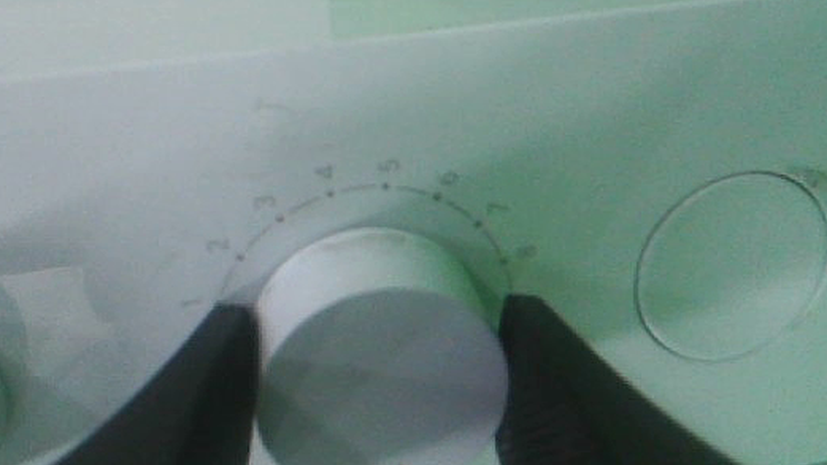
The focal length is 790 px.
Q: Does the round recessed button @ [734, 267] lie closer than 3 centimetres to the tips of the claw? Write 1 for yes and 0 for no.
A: 0
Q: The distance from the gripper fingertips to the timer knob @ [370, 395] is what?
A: 13 millimetres
